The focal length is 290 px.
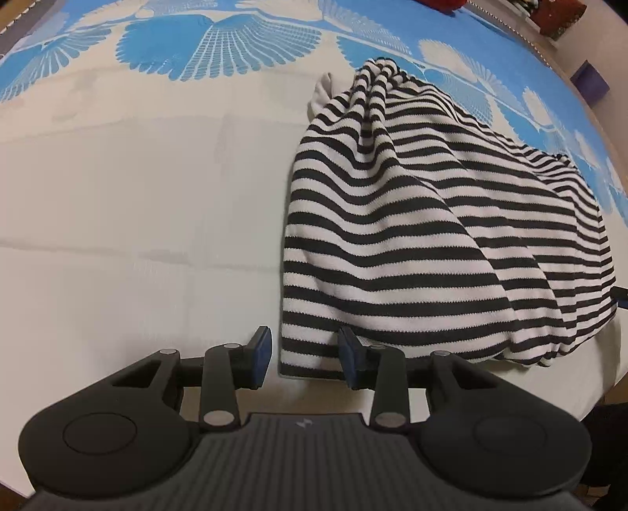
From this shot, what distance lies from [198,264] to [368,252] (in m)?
0.108

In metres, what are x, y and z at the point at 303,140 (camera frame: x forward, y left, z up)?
(0.202, 0.003, 0.090)

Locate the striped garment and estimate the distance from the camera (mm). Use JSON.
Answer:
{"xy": [432, 236], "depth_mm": 165}

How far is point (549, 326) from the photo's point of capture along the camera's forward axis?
0.166 m

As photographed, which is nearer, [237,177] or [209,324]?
[209,324]

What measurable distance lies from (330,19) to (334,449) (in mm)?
499

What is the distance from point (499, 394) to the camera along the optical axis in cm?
6.1

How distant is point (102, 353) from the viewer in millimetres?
148

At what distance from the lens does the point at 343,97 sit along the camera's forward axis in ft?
0.752

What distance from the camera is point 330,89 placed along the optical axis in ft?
0.804

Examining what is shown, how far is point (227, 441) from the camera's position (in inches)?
2.03

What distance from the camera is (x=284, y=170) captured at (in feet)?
0.718

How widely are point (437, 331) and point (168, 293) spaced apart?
0.166 m

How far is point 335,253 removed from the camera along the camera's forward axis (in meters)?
0.173

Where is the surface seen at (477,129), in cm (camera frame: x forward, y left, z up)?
(23.9, -17.4, 13.6)

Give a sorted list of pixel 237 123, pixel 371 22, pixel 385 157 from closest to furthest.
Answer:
pixel 385 157 < pixel 237 123 < pixel 371 22

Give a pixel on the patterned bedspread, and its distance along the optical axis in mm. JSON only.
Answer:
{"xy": [118, 197], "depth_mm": 180}

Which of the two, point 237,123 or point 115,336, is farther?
point 237,123
